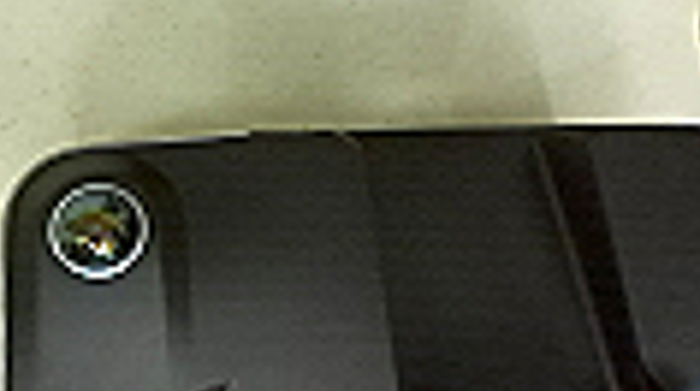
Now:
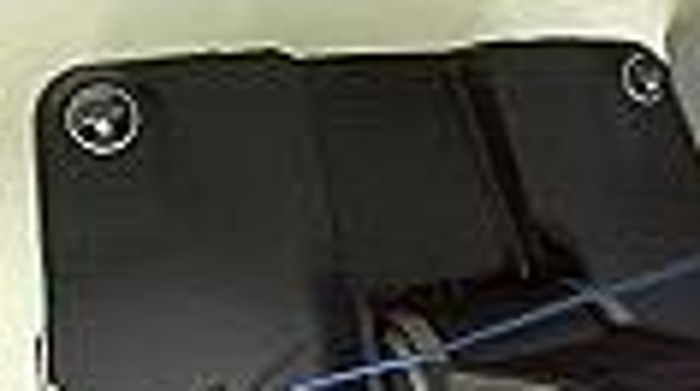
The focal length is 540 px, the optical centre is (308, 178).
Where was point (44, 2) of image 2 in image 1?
[40, 26]
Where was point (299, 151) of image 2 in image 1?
[356, 274]
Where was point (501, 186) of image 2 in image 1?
[600, 314]
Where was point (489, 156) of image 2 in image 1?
[586, 273]
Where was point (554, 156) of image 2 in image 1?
[671, 281]
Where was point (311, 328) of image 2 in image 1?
out of view
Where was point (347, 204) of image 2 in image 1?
[409, 337]
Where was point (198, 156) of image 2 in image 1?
[224, 280]
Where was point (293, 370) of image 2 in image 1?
out of view
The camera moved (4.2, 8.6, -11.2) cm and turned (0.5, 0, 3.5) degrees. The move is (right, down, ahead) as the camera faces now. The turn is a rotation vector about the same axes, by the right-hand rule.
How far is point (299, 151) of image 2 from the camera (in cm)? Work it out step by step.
Match in image 1: (356, 274)
Lens distortion: small
Corrected for the turn = (356, 274) rotated by (-0.5, 0, -3.5) degrees = (362, 276)
Shift in y = 276 − 151 = 125 px
Pixels from centre = 276 − 178 = 98 px
Depth = (focal length × move down − pixels from centre × move ahead) ÷ shift = (540 × 8.6 − 98 × (-11.2)) ÷ 125 = (4644 − (-1097.6)) ÷ 125 = 5741.6 ÷ 125 = 45.9 cm
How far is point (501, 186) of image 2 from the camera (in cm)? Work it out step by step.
Match in image 1: (600, 314)
Lens distortion: small
Corrected for the turn = (600, 314) rotated by (-0.5, 0, -3.5) degrees = (609, 301)
Shift in y = 301 − 186 = 115 px
Pixels from centre = 301 − 178 = 123 px
Depth = (focal length × move down − pixels from centre × move ahead) ÷ shift = (540 × 8.6 − 123 × (-11.2)) ÷ 115 = (4644 − (-1377.6)) ÷ 115 = 6021.6 ÷ 115 = 52.4 cm
